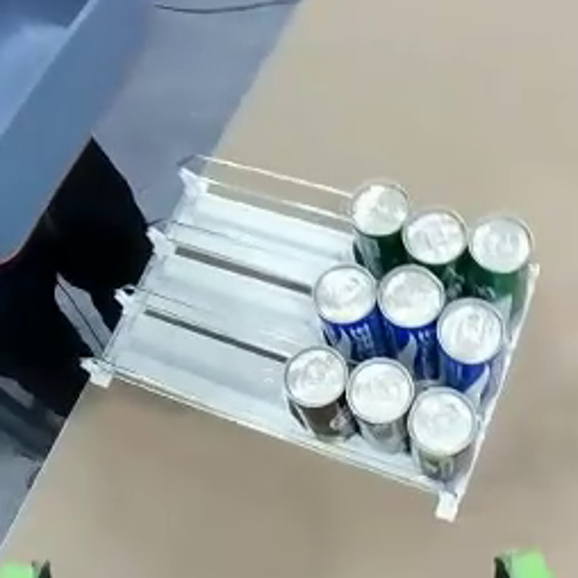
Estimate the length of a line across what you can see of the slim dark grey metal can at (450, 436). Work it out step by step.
Real span ≈ 5.2 cm
Opposite edges: (408, 427), (475, 442)
Span in pixels = √((475 - 408)² + (442 - 427)²) = 69 px
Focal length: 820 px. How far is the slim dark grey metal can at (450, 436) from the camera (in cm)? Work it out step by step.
Distance = focal length × real span / span in pixels = 820 × 5.2 / 69 = 61.8 cm
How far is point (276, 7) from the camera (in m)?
2.162
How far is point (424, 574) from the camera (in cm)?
67.8
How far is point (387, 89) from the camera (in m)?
0.874
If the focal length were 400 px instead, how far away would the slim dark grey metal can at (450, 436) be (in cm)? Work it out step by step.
Distance = focal length × real span / span in pixels = 400 × 5.2 / 69 = 30.1 cm
